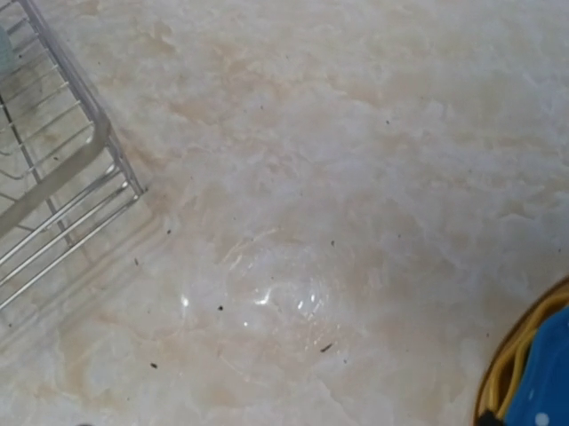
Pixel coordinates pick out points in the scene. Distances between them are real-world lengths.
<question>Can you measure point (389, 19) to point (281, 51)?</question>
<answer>101 mm</answer>
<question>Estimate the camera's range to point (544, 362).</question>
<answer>200 mm</answer>
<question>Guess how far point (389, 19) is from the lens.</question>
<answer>377 mm</answer>
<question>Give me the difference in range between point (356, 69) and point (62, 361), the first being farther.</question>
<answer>58 mm</answer>
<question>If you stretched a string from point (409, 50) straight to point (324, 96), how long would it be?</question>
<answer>85 mm</answer>
